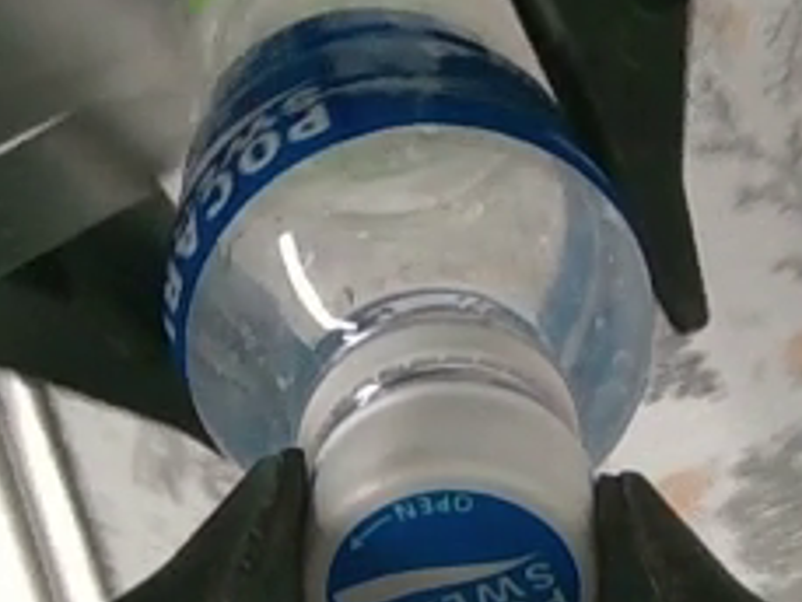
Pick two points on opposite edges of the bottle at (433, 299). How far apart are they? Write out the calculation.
Real size ≈ 5.8 cm
Endpoints: (203, 425), (615, 200)
Size in pixels = √((615 - 203)² + (425 - 200)²) = 469 px
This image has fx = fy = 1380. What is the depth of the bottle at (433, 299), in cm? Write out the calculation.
Depth = focal length × real size / size in pixels = 1380 × 5.8 / 469 = 17.1 cm
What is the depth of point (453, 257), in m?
0.16
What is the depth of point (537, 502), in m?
0.13
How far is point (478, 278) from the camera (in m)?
0.16
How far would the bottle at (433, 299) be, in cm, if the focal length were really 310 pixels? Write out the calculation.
Depth = focal length × real size / size in pixels = 310 × 5.8 / 469 = 3.8 cm
